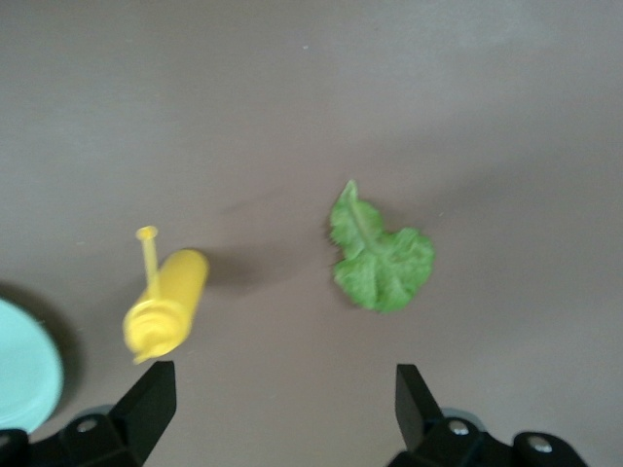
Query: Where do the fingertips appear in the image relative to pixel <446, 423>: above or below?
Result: above
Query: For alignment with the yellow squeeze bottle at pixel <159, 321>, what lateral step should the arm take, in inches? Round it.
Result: left by 4 in
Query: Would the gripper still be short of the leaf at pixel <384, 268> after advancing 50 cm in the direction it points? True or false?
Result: false
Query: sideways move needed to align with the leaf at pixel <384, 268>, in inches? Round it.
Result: right by 4 in
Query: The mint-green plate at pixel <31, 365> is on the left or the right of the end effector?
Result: left
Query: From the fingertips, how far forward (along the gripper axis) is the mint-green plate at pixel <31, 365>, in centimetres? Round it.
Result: 25 cm
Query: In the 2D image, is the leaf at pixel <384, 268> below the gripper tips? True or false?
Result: false
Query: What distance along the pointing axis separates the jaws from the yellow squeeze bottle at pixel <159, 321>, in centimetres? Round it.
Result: 12 cm
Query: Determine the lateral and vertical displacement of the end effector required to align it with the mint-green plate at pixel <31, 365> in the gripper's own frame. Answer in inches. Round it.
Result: left by 12 in / down by 5 in
